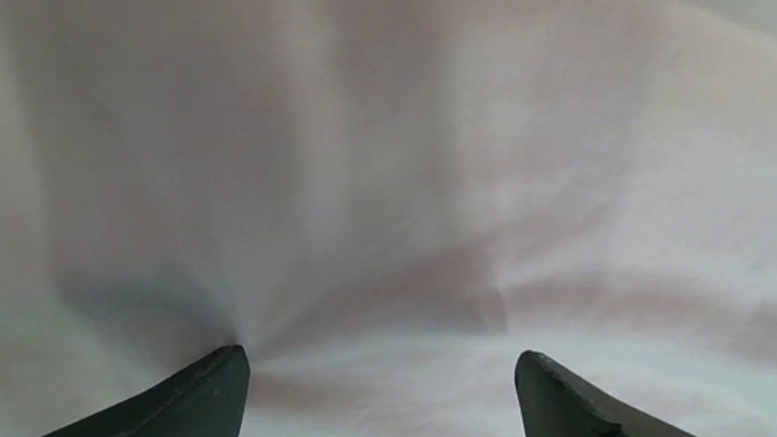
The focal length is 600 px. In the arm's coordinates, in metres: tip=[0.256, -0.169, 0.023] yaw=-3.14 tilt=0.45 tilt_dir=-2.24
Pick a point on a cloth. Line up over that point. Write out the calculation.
Cloth: at (403, 146)
Where the gripper would land: (365, 335)
Offset right in the image ≈ 0.009 m
Offset up in the image ≈ 0.052 m
Image right, in the arm's axes = (cos(yaw), sin(yaw)) = (cos(-3.14), sin(-3.14)) = (-1.000, -0.002)
Image up, in the arm's axes = (-sin(yaw), cos(yaw)) = (0.002, -1.000)
Move = offset right × image right + offset up × image up = 0.009 × (-1.000, -0.002) + 0.052 × (0.002, -1.000) = (-0.009, -0.052) m
Goal = tip + move = (0.256, -0.169) + (-0.009, -0.052) = (0.247, -0.221) m
Length of the move = √((-0.009)² + (-0.052)²) = 0.053 m
Lined up before moving (within 0.02 m)? 0.053 ≥ 0.02, so no
